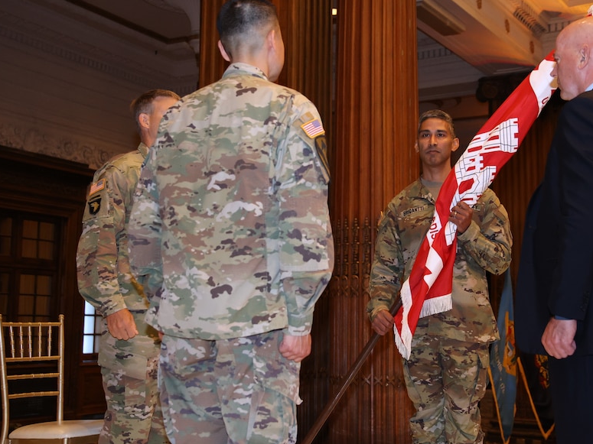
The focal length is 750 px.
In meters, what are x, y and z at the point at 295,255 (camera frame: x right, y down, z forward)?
(0.00, 0.08, 1.84)

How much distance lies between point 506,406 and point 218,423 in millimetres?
4339

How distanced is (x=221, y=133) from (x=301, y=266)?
0.40m

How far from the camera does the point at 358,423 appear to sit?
4.40 m

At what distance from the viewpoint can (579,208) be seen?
198cm

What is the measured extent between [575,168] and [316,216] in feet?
2.45

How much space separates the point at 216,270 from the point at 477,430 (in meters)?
1.68

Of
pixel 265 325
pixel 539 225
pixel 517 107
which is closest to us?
pixel 265 325

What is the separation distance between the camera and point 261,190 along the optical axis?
6.15 feet

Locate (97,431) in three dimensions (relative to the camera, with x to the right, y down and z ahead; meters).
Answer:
(-0.81, 0.86, 3.12)

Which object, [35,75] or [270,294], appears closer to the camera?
[270,294]

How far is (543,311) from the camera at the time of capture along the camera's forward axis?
216 centimetres

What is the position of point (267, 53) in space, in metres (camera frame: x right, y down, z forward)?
(-0.08, -0.46, 2.04)

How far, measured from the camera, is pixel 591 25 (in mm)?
2171

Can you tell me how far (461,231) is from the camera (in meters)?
2.97

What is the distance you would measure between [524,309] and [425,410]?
3.45 ft

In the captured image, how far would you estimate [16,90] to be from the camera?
848 centimetres

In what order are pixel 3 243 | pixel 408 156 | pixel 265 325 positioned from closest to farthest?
pixel 265 325 → pixel 408 156 → pixel 3 243

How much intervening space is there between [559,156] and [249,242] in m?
0.94

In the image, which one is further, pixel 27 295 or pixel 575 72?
pixel 27 295

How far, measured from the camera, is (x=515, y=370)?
6.06 meters

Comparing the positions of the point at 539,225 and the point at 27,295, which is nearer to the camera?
the point at 539,225

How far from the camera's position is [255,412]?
1790 mm
